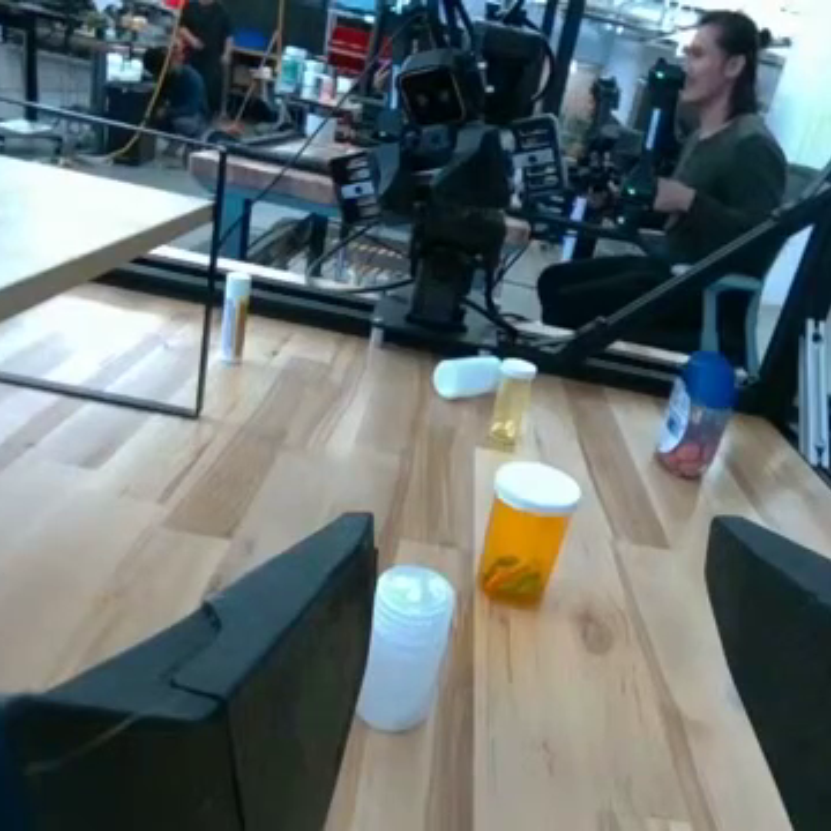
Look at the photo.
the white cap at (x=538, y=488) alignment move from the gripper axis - Right: 1 cm / down: 11 cm
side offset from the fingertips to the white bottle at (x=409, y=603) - Left: 4 cm
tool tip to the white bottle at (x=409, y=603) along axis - 15 cm
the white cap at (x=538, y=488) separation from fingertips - 28 cm
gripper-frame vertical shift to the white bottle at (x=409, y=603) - Down: 11 cm
